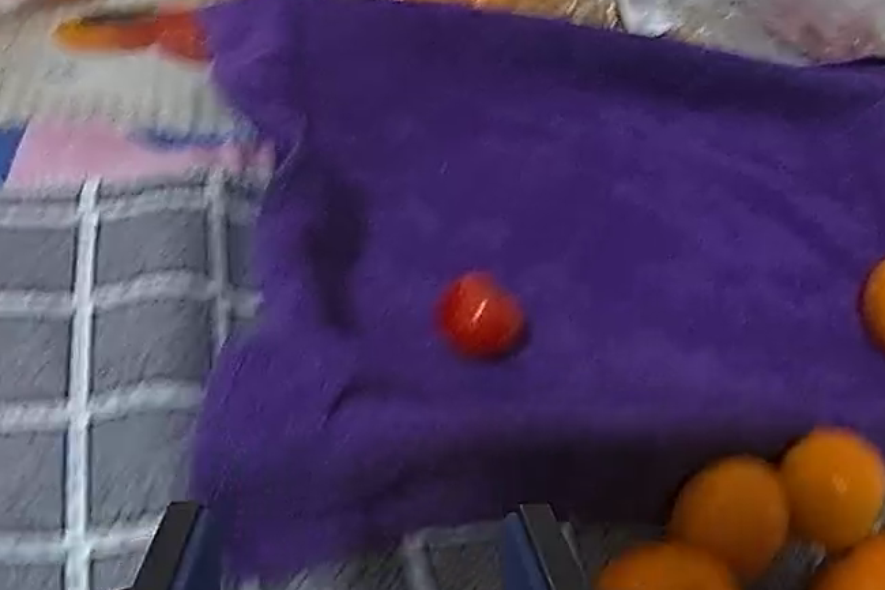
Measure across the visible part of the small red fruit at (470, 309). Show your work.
True size ≈ 2.5 cm
Edges: (448, 287), (511, 350)
Apparent size = √((511 - 448)² + (350 - 287)²) = 89 px
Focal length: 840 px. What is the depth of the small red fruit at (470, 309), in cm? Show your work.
Depth = focal length · true size / apparent size = 840 · 2.5 / 89 = 23.6 cm
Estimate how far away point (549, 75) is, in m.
0.340
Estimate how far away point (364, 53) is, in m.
0.312
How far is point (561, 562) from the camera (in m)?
0.099
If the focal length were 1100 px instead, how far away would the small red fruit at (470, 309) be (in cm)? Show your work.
Depth = focal length · true size / apparent size = 1100 · 2.5 / 89 = 30.9 cm
